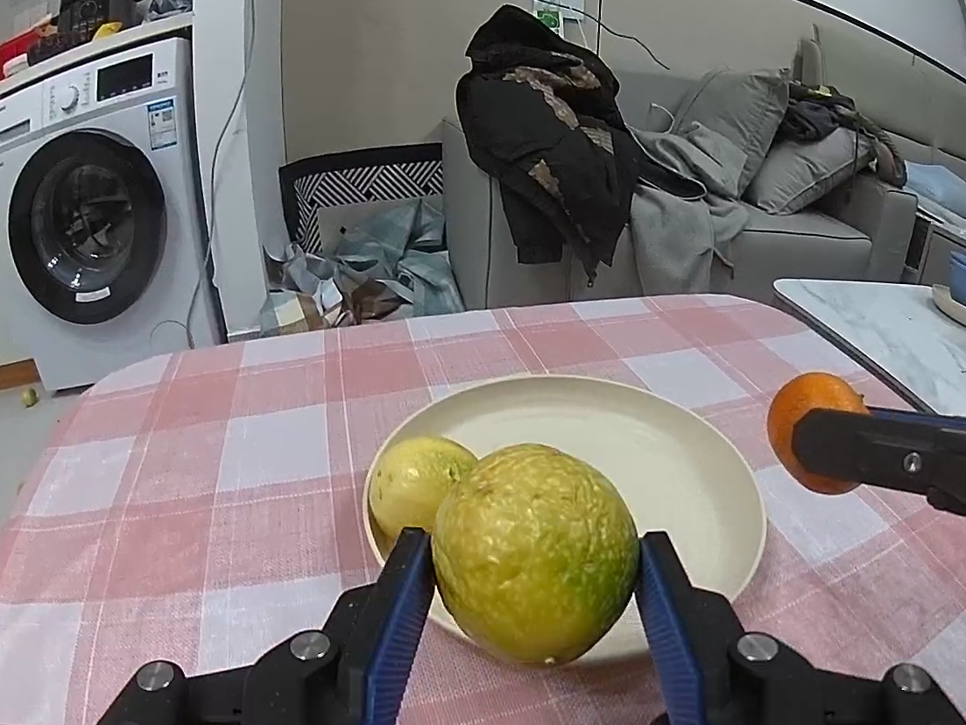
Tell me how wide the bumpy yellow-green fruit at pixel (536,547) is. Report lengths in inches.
1.7

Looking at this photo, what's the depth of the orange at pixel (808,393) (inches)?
6.0

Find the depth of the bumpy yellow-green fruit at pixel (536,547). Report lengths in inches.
3.8

